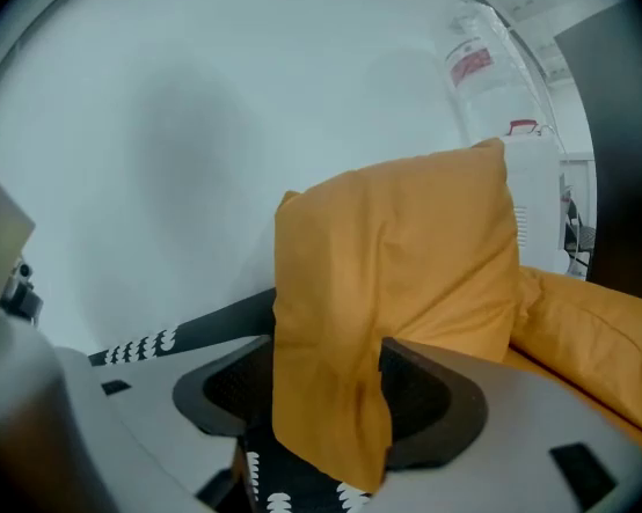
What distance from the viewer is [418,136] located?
41.4 centimetres

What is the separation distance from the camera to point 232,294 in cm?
39.0

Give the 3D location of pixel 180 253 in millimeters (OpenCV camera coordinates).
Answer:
(-325, -8, 343)

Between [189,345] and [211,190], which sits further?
[211,190]

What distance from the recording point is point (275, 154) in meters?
0.35

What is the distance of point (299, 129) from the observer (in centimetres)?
34.9

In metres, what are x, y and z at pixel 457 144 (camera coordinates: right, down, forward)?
(0.468, -0.391, 0.450)

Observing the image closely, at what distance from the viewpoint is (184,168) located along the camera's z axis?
30.9 cm

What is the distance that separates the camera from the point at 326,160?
37.9cm

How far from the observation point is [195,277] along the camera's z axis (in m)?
0.36

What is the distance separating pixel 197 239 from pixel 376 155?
0.47 metres

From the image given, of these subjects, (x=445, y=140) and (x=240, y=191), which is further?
(x=445, y=140)

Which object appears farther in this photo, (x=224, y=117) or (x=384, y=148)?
(x=384, y=148)

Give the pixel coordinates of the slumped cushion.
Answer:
[602, 335]

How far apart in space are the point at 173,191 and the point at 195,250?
0.14 m

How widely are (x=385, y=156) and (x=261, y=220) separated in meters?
0.35

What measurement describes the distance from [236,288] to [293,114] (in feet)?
1.42

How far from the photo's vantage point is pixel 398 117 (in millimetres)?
390
